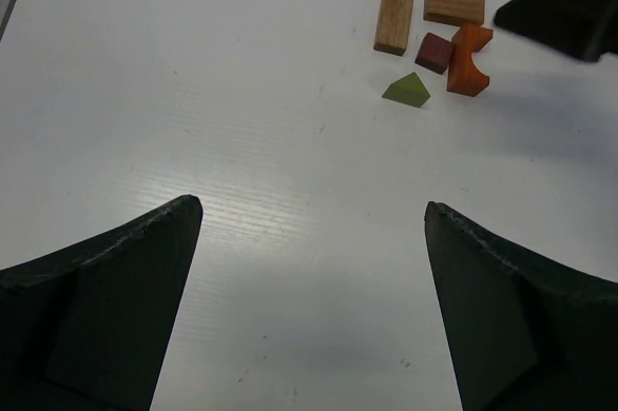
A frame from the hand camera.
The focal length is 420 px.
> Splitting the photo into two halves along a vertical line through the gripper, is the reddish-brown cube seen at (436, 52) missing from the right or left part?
Left
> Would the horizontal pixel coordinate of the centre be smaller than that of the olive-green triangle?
Yes
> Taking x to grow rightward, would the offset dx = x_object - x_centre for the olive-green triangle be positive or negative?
Positive
